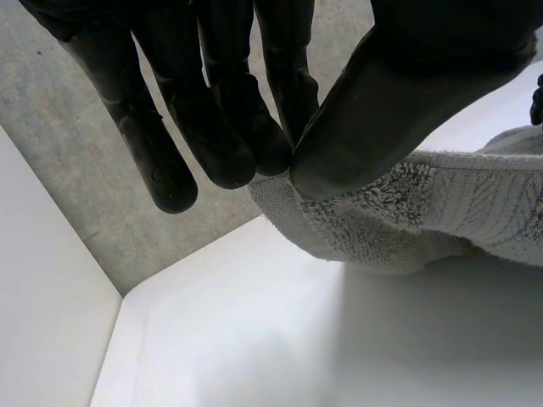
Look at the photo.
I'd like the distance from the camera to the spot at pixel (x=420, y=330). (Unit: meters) 0.273
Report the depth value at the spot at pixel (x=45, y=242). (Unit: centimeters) 52.4
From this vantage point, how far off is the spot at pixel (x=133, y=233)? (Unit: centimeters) 69.6
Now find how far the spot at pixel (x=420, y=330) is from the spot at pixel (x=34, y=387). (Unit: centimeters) 38.4
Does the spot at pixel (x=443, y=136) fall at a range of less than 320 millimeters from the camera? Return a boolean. False
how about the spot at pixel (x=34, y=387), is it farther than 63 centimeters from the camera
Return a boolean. False
